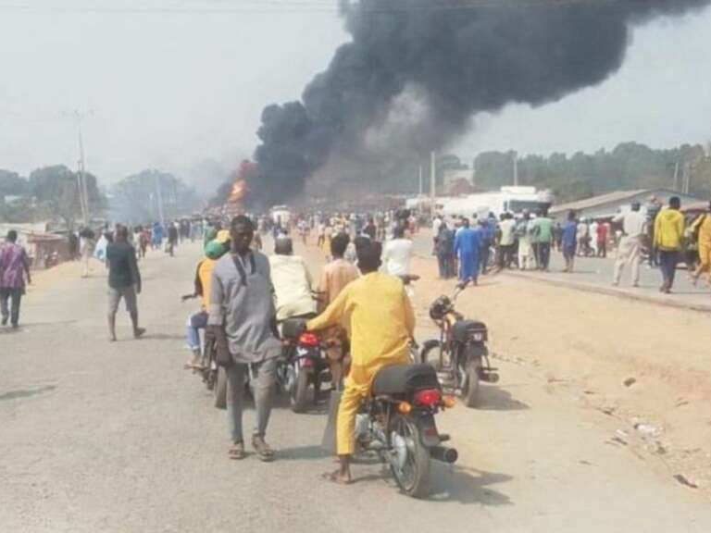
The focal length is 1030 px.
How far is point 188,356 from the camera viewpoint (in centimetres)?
1280

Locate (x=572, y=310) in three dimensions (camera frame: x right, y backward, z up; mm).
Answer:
(3617, -16999, -733)

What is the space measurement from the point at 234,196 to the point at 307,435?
4676 cm

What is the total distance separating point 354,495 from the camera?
656 cm

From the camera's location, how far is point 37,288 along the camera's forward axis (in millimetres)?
27750

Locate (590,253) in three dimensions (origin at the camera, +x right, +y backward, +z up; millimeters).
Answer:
(8379, -36405, 479)

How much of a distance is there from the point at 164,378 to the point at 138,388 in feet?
2.22

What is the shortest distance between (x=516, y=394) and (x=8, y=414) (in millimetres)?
5074

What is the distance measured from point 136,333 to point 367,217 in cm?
3266

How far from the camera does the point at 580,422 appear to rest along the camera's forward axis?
9.60 meters

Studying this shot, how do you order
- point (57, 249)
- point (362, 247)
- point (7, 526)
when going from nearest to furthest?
point (7, 526) → point (362, 247) → point (57, 249)

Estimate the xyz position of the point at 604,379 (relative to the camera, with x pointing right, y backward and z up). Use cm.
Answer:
(293, -1199, -133)

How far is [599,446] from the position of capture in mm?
8563

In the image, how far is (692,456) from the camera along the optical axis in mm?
8967

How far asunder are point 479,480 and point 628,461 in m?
1.67

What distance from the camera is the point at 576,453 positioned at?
823cm

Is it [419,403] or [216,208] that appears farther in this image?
[216,208]

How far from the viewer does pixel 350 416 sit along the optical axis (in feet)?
21.9

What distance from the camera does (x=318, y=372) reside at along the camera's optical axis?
30.3 ft

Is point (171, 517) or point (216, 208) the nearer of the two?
point (171, 517)

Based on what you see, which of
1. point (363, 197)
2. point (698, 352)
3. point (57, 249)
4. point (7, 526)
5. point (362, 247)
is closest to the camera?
point (7, 526)

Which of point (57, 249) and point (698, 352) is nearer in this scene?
point (698, 352)

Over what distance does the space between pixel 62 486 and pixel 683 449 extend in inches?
216
